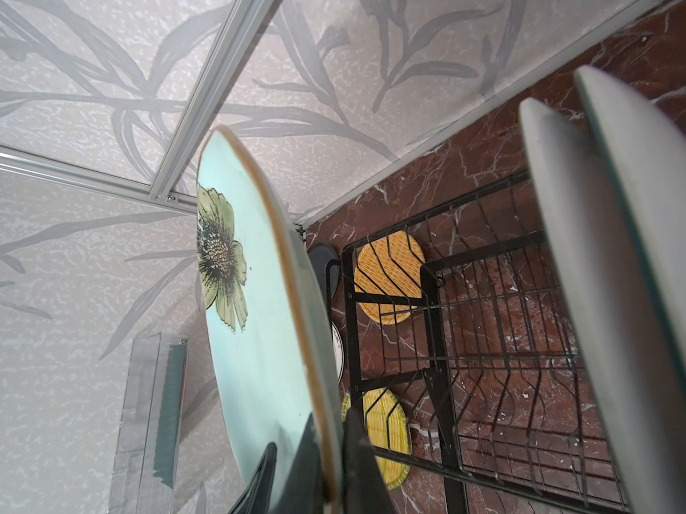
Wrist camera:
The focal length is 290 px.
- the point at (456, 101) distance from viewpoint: 52 cm
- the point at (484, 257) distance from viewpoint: 45 cm
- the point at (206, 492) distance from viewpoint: 60 cm
